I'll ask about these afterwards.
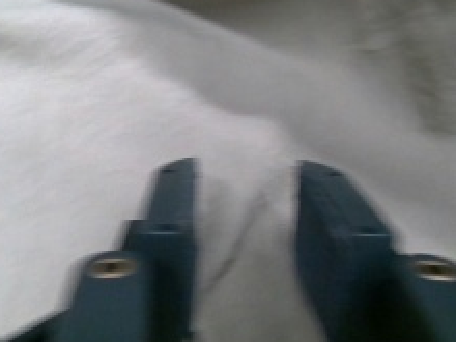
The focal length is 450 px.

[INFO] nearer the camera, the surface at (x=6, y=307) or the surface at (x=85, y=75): The surface at (x=6, y=307).
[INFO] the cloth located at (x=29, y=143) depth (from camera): 5.0 in.
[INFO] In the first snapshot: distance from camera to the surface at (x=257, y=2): 6.1 in.
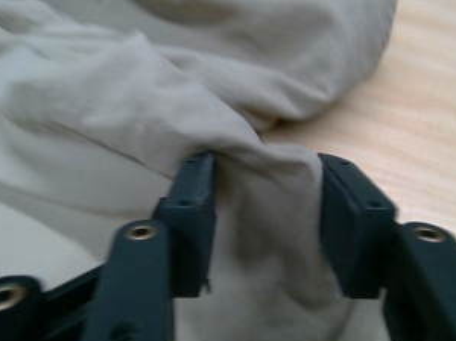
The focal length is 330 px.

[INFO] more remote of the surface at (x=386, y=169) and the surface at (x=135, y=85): The surface at (x=386, y=169).
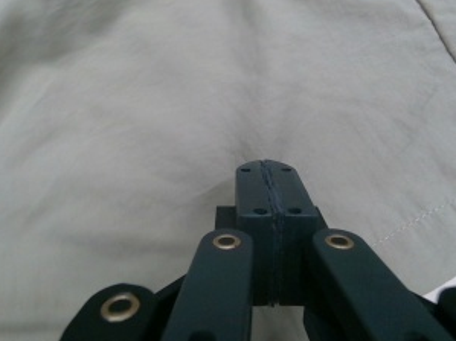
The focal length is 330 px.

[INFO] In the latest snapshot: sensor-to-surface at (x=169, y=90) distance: 6.5 in.
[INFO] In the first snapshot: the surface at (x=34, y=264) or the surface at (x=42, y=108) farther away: The surface at (x=42, y=108).
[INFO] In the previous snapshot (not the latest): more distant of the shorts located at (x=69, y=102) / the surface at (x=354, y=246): The shorts located at (x=69, y=102).
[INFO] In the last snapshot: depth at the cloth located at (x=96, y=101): 6.4 in.
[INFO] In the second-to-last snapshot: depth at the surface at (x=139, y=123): 4.9 in.
